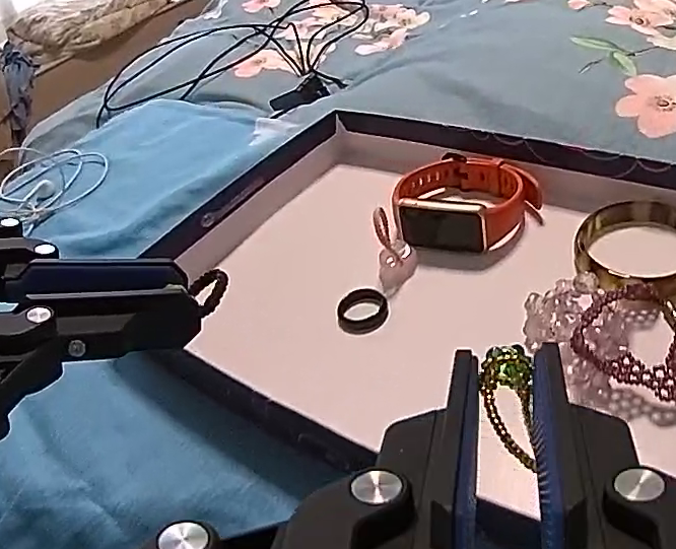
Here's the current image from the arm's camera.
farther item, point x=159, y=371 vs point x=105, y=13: point x=105, y=13
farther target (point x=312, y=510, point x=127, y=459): point x=127, y=459
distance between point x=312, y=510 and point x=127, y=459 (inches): 7
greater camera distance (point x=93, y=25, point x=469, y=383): point x=93, y=25
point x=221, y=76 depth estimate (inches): 33
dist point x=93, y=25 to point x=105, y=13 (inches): 3
